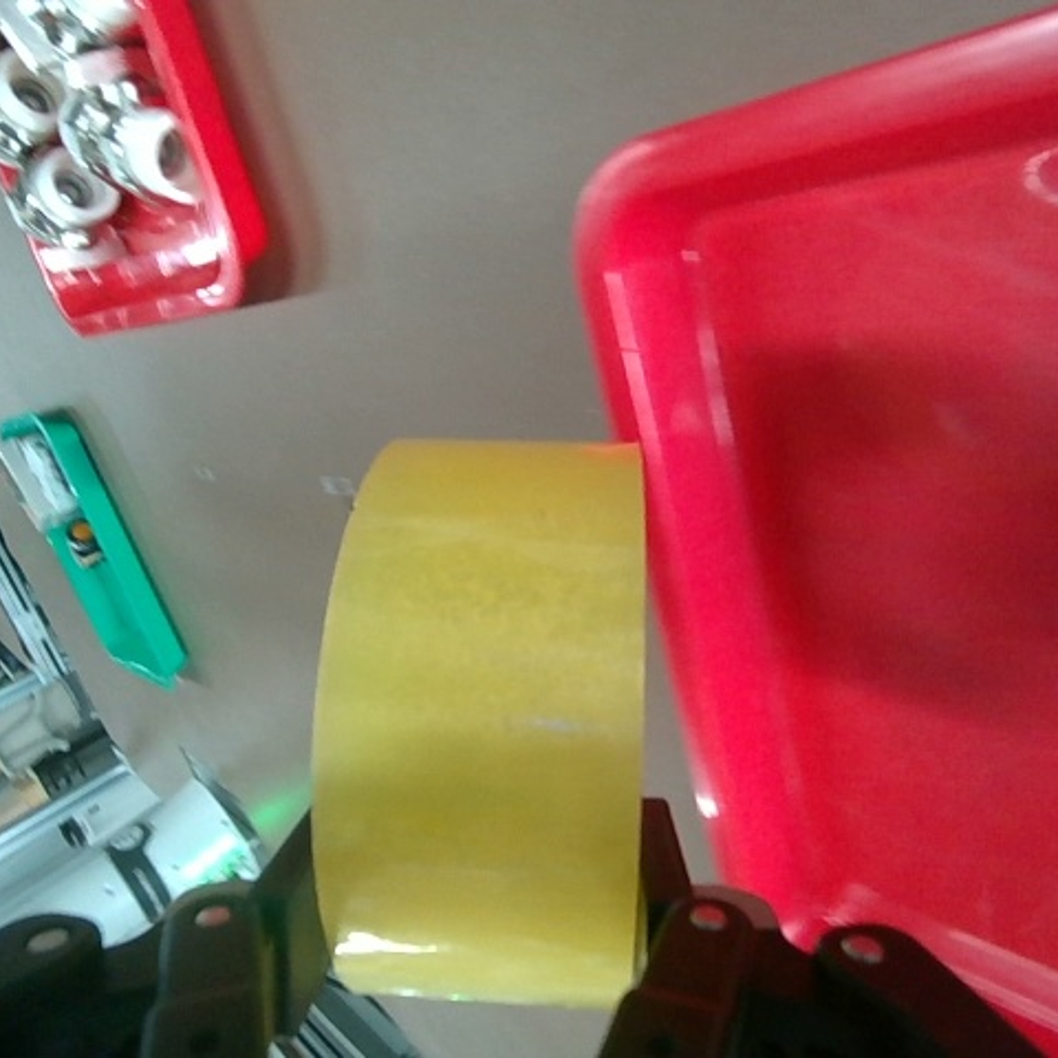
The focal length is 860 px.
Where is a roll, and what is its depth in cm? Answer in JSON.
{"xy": [481, 682], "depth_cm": 12.2}
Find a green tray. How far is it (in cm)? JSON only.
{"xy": [117, 594], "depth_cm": 100.1}
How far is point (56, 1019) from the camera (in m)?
0.10
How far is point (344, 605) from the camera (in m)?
0.13
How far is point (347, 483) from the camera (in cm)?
50.0
